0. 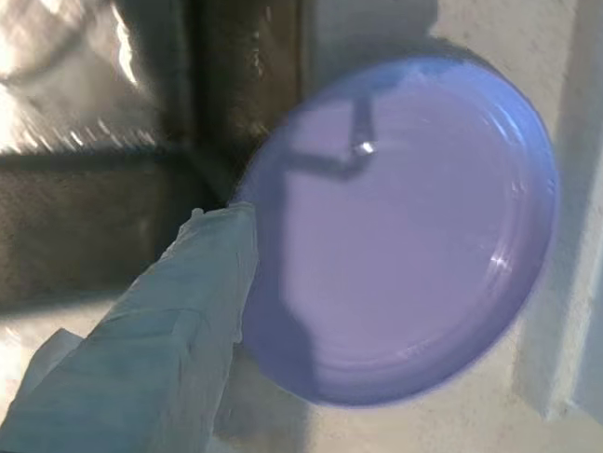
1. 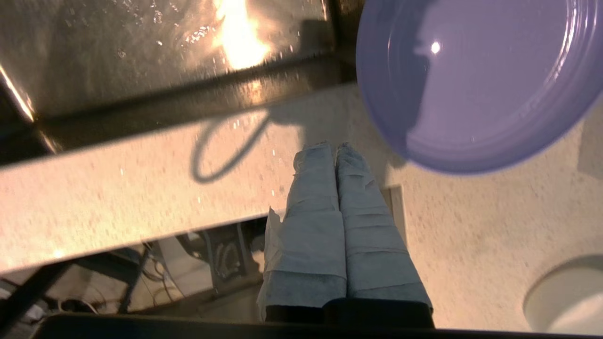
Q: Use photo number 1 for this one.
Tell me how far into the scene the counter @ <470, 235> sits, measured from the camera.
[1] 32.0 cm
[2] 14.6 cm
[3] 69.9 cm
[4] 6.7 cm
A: 1
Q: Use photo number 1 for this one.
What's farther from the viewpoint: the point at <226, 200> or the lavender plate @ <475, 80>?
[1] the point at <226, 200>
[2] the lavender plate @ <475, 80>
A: 1
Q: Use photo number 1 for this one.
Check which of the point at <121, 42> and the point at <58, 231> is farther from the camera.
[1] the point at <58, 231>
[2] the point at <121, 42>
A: 2
